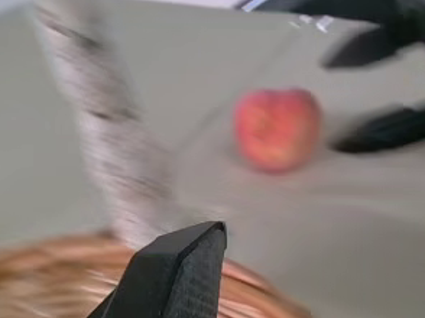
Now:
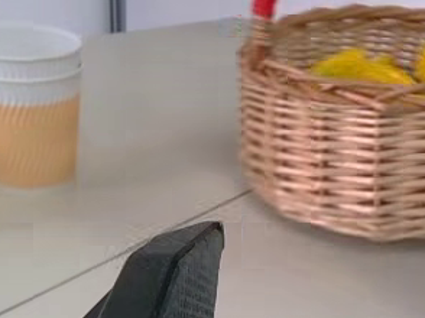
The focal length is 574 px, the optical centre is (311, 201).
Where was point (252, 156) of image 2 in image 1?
hidden
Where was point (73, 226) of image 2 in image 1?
out of view
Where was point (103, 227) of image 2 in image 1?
out of view
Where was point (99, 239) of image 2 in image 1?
out of view
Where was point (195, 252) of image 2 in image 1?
on the gripper
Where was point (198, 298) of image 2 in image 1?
on the gripper
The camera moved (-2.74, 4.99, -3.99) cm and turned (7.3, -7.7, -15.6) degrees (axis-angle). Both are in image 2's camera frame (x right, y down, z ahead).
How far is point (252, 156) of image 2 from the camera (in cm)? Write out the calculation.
Match in image 1: hidden, so can't triangulate
Depth by eye ≈ 37.0 cm
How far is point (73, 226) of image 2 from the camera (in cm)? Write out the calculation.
Match in image 1: out of view, so can't triangulate
Depth by eye ≈ 36.2 cm
